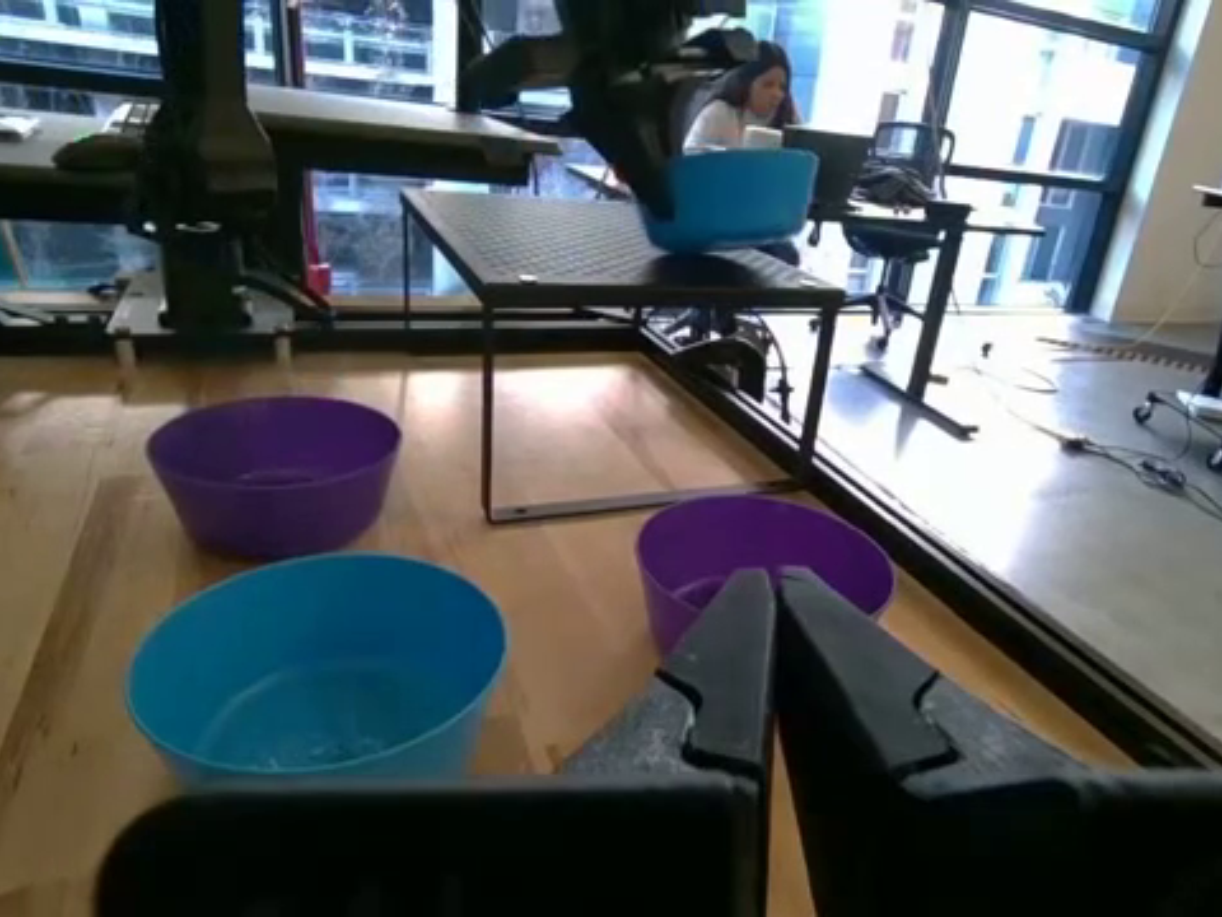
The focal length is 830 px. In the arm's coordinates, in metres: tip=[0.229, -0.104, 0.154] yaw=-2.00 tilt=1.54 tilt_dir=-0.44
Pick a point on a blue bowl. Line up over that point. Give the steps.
Blue bowl: pixel (314, 676)
Where the gripper would land: below the picture
Offset right in the picture ~ -0.146 m
Offset up in the picture ~ 0.174 m
Picture right, in the arm's axes = (cos(yaw), sin(yaw)) = (cos(-2.00), sin(-2.00)) = (-0.416, -0.909)
Picture up, in the arm's axes = (-sin(yaw), cos(yaw)) = (0.909, -0.416)
Move = offset right * picture right + offset up * picture up = -0.146 * (-0.416, -0.909) + 0.174 * (0.909, -0.416) = (0.219, 0.060) m
Target = tip + move = (0.229, -0.104) + (0.219, 0.060) = (0.448, -0.044) m
Length of the move = sqrt(0.219**2 + 0.060**2) = 0.227 m
Lined up before moving (within 0.02 m)? 0.227 >= 0.02, so no
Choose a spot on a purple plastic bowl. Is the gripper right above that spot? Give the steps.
Purple plastic bowl: pixel (304, 497)
Where the gripper would land: below the picture
Offset right in the picture ~ -0.187 m
Offset up in the picture ~ 0.265 m
Picture right, in the arm's axes = (cos(yaw), sin(yaw)) = (cos(-2.00), sin(-2.00)) = (-0.416, -0.909)
Picture up, in the arm's axes = (-sin(yaw), cos(yaw)) = (0.909, -0.416)
Move = offset right * picture right + offset up * picture up = -0.187 * (-0.416, -0.909) + 0.265 * (0.909, -0.416) = (0.319, 0.060) m
Target = tip + move = (0.229, -0.104) + (0.319, 0.060) = (0.548, -0.044) m
Length of the move = sqrt(0.319**2 + 0.060**2) = 0.325 m
Lined up (within 0.02 m)? 0.325 >= 0.02, so no
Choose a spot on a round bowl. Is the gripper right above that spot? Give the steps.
Round bowl: pixel (716, 536)
Where the gripper would land: below the picture
Offset right in the picture ~ 0.013 m
Offset up in the picture ~ 0.284 m
Picture right, in the arm's axes = (cos(yaw), sin(yaw)) = (cos(-2.00), sin(-2.00)) = (-0.416, -0.909)
Picture up, in the arm's axes = (-sin(yaw), cos(yaw)) = (0.909, -0.416)
Move = offset right * picture right + offset up * picture up = 0.013 * (-0.416, -0.909) + 0.284 * (0.909, -0.416) = (0.253, -0.130) m
Target = tip + move = (0.229, -0.104) + (0.253, -0.130) = (0.482, -0.234) m
Length of the move = sqrt(0.253**2 + (-0.130)**2) = 0.284 m
Lined up (within 0.02 m)? 0.284 >= 0.02, so no
